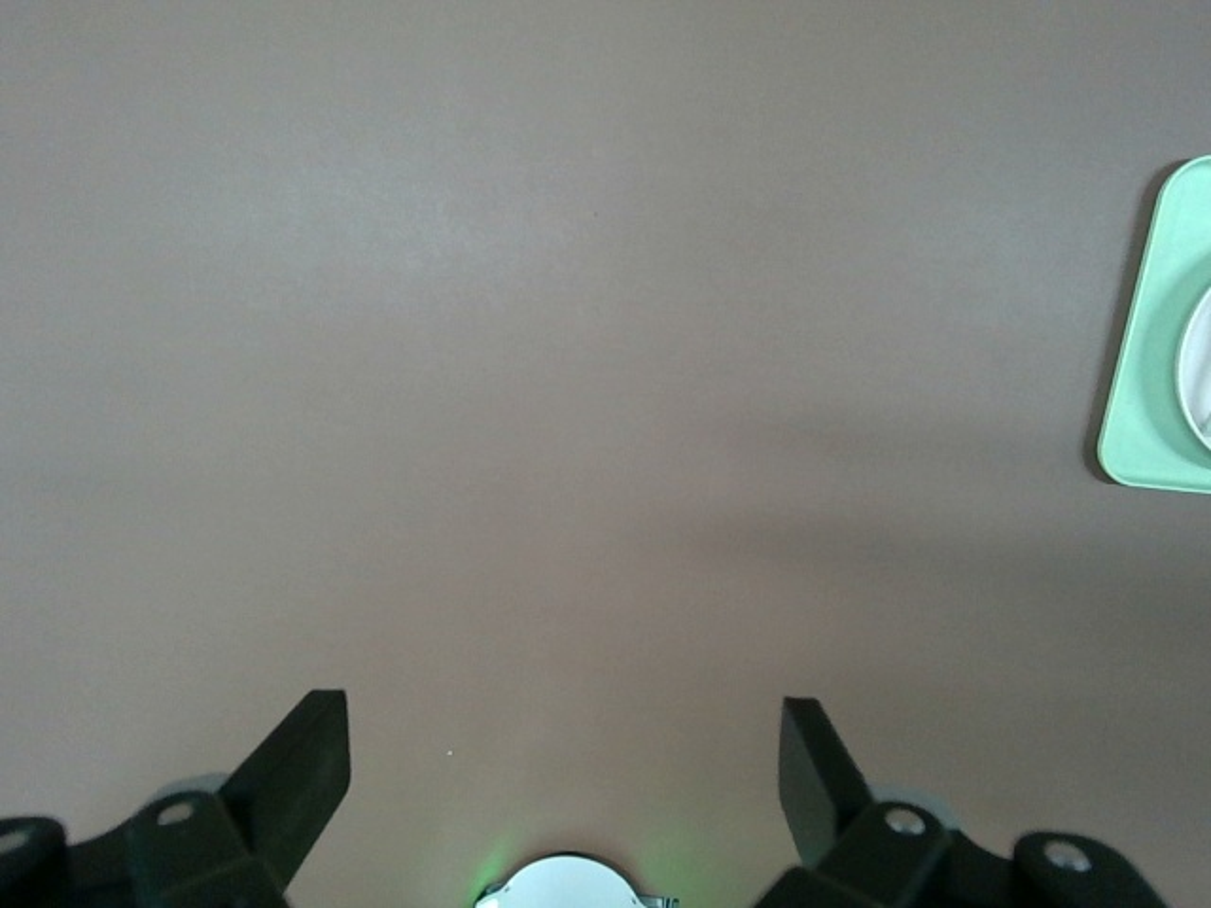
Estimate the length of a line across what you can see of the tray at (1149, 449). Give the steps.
Physical size ≈ 22.8 cm
Opposite edges: (1154, 210), (1154, 487)
Apparent size = 487 - 210 = 277 px
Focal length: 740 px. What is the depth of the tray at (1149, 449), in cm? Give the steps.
Distance from the camera = focal length × physical size / apparent size = 740 × 22.8 / 277 = 60.9 cm
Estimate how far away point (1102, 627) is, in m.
0.656
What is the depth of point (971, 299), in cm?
60.4
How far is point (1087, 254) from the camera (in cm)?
59.4
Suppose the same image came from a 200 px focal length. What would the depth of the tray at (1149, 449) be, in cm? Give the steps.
Distance from the camera = focal length × physical size / apparent size = 200 × 22.8 / 277 = 16.5 cm
